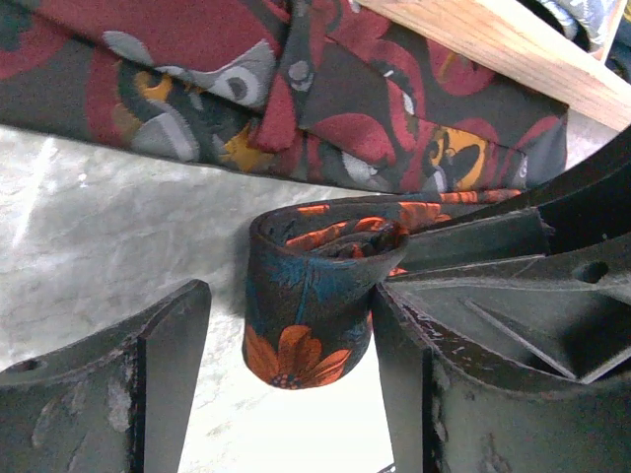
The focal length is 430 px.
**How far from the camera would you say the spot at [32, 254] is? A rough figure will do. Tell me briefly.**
117 millimeters from the camera.

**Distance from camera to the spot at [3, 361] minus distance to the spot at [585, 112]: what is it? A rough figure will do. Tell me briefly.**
Approximately -178 millimeters.

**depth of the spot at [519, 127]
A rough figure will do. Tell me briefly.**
The spot at [519, 127] sits about 250 millimeters away.

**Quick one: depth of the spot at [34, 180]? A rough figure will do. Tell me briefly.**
It's about 112 millimeters away.

